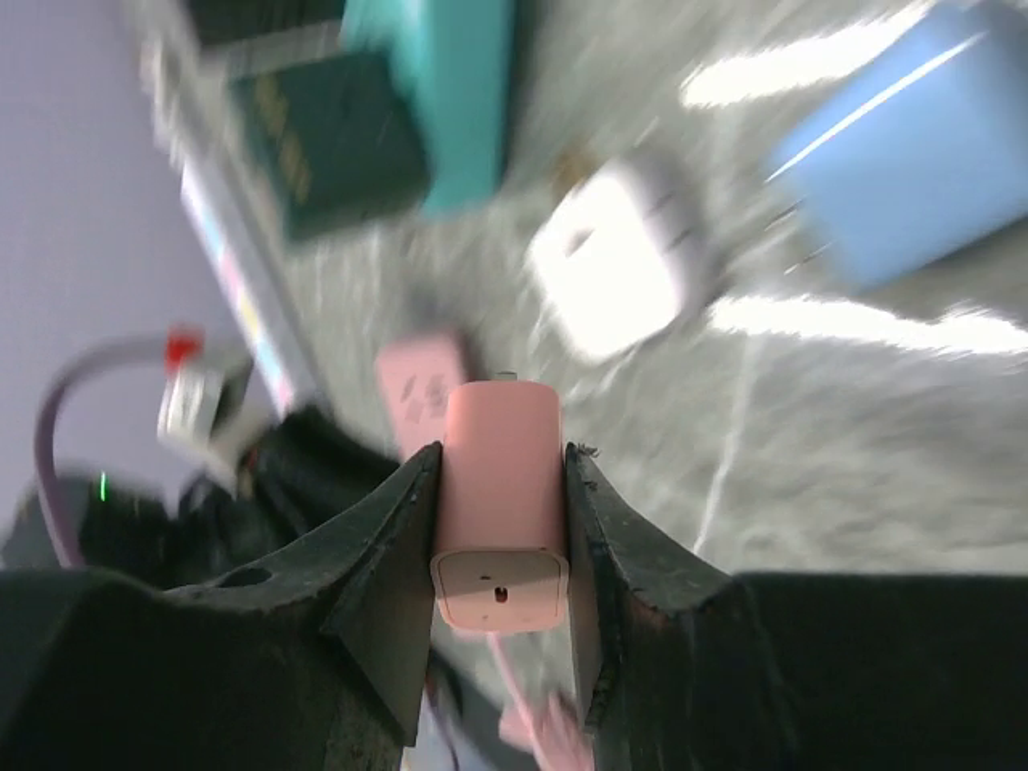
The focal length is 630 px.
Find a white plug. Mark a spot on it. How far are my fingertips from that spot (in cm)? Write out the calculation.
Where the fingertips would meet: at (503, 460), depth ≈ 14.9 cm
White plug: at (619, 261), depth ≈ 21.2 cm
Forward = object depth - fingertip depth = 21.2 - 14.9 = 6.3 cm
Right of the fingertips ≈ 3.7 cm
Down from the fingertips ≈ -5.9 cm
Distance = √(forward² + right² + down²) = √(6.3² + 3.7² + (-5.9)²) = 9.4 cm
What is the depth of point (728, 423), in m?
0.223
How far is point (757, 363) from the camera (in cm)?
20.4
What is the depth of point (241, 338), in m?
0.819
